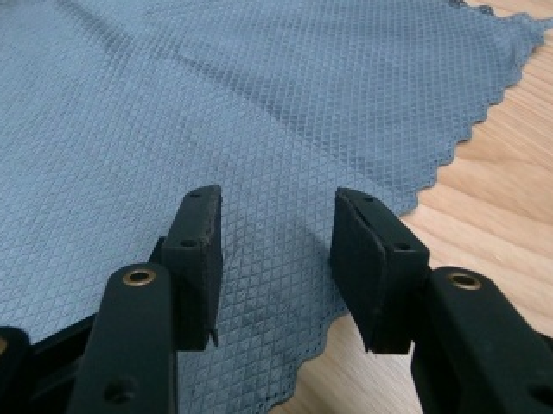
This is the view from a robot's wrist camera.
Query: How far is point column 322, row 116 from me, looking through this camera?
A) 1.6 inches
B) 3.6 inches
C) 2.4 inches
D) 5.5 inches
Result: D)
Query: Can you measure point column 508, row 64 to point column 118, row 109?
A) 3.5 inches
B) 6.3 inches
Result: B)
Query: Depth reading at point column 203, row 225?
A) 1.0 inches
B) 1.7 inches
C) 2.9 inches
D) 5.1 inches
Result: C)
